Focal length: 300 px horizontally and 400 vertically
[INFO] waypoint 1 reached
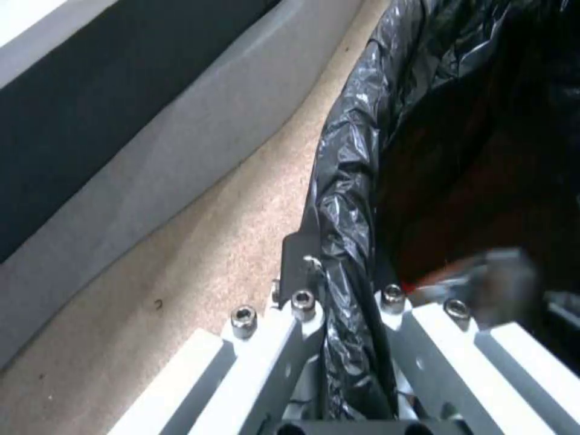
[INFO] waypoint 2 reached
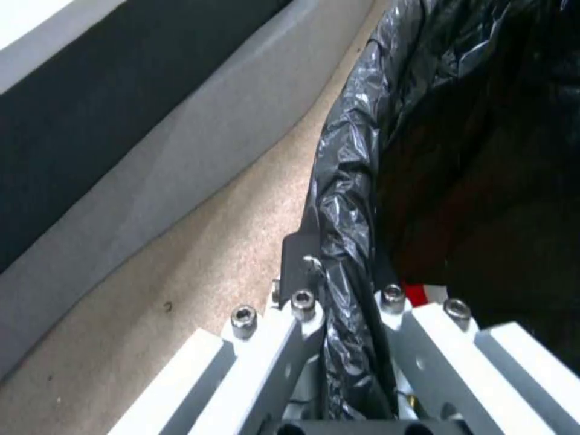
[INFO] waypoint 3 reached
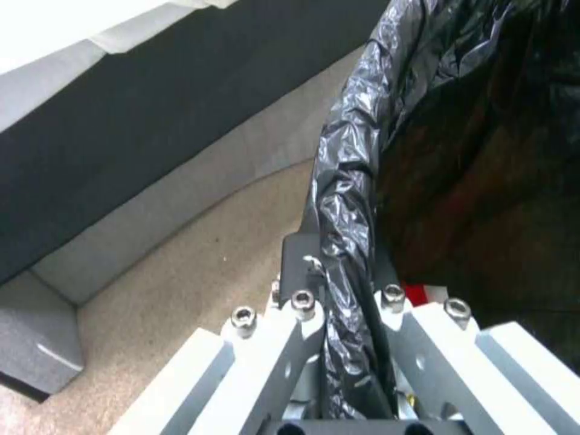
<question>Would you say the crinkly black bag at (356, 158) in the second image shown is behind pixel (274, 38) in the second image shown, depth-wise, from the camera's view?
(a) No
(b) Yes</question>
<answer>(a)</answer>
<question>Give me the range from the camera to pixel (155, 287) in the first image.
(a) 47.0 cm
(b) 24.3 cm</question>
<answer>(a)</answer>
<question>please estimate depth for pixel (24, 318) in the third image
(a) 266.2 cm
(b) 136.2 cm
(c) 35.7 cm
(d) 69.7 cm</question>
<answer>(c)</answer>
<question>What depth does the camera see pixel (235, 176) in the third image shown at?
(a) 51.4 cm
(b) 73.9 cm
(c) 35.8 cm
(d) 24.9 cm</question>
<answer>(a)</answer>
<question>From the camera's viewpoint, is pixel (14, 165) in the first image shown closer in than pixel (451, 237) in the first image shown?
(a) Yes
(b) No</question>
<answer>(b)</answer>
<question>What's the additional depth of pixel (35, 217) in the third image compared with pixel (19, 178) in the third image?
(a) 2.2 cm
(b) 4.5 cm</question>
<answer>(b)</answer>
